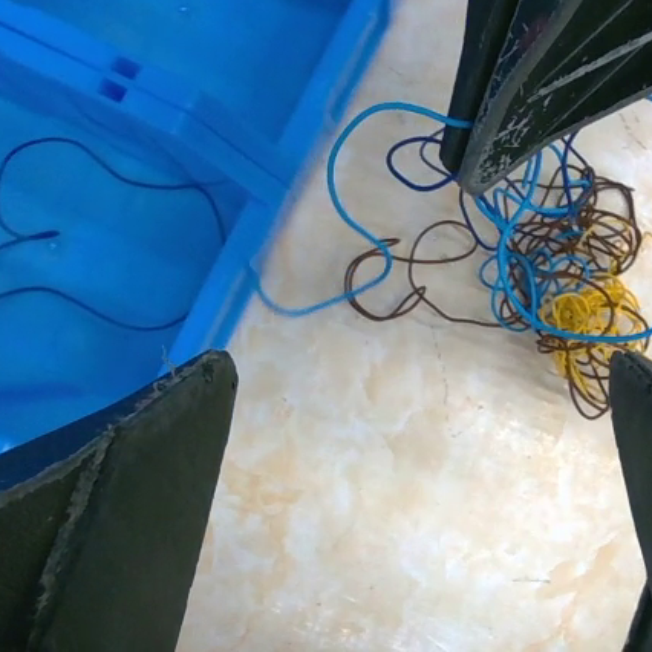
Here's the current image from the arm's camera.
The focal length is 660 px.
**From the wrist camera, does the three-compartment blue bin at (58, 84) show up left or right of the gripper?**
left

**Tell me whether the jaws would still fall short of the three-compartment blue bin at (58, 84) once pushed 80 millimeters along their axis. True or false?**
true

